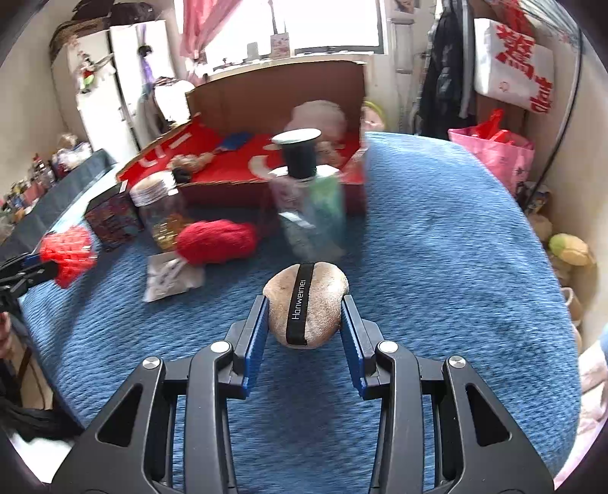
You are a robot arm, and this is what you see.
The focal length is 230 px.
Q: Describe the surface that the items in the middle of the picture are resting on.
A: They are resting on a blue, textured fabric cover.
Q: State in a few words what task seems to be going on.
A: Gripping a powder puff
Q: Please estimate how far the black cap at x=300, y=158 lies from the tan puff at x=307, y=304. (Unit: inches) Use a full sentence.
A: The actual distance between the black cap at x=300, y=158 and the tan puff at x=307, y=304 is close to 3.3 in.
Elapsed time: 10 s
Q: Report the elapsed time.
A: The elapsed time is 10 s.
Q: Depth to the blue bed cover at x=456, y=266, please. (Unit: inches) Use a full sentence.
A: The blue bed cover at x=456, y=266 has a depth from the camera of 6.5 in.
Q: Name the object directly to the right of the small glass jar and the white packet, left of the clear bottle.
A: It is a fuzzy red ball or bundle that looks like yarn.
